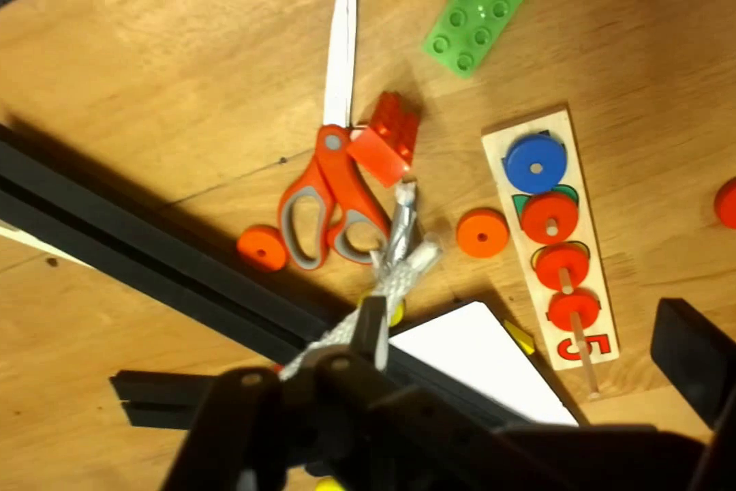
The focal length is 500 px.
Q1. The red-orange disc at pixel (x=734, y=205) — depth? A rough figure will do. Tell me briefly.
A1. About 330 millimetres from the camera.

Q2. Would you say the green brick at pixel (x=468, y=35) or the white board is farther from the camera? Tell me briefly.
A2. The white board.

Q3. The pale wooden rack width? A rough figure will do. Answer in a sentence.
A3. It measures about 55 millimetres.

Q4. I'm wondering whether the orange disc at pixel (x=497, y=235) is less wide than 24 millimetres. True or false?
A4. false

